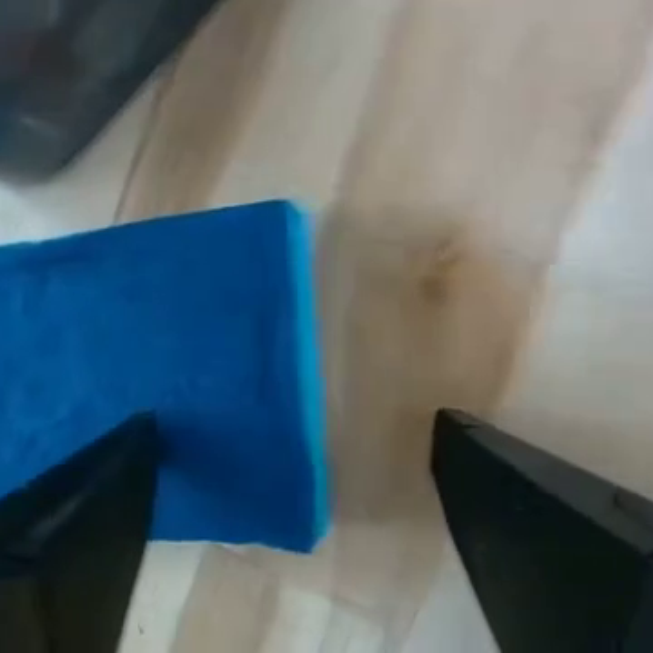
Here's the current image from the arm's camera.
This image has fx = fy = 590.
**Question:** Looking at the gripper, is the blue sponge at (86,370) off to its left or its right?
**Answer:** left

